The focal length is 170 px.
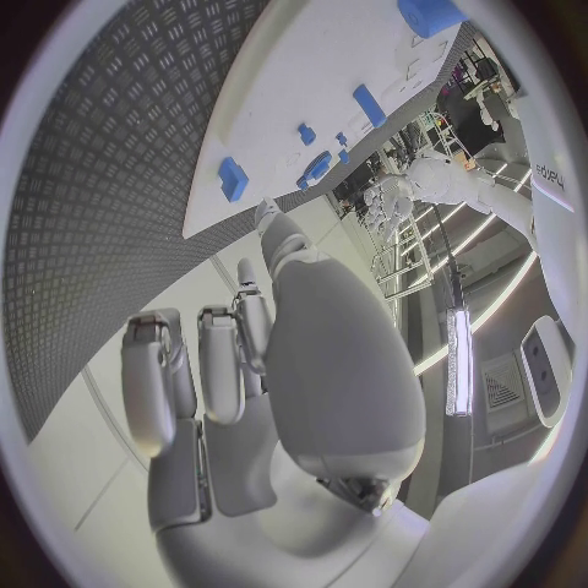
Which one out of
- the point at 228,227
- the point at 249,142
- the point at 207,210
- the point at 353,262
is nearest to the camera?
the point at 249,142

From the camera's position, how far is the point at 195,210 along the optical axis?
0.145 metres

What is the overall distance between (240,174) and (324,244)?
1384 mm

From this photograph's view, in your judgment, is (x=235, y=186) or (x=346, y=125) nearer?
(x=235, y=186)

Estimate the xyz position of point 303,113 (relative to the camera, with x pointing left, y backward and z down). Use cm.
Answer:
(-1.3, -11.4, -12.9)

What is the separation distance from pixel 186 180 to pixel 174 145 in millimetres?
37

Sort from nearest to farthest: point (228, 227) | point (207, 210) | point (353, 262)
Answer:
point (207, 210), point (228, 227), point (353, 262)

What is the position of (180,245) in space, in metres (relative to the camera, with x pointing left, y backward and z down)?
(0.141, -0.187, -0.051)

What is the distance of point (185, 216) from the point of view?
0.148 metres

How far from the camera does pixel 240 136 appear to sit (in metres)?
0.098

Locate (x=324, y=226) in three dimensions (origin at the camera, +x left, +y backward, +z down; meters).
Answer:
(-0.303, -1.369, -0.472)

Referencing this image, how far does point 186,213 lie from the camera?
0.144m

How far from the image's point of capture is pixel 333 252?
1418 mm

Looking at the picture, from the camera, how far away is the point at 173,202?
4.68 inches

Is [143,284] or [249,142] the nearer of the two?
[249,142]

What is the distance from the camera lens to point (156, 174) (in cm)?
8.2

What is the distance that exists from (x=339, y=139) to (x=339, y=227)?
4.297 feet

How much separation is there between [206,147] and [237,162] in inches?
1.64

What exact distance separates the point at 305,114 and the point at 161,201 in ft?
0.460

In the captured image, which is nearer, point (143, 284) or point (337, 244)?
point (143, 284)

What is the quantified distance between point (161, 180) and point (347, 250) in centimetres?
147.4

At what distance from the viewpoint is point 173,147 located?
77mm

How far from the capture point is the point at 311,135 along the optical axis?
4.87 inches
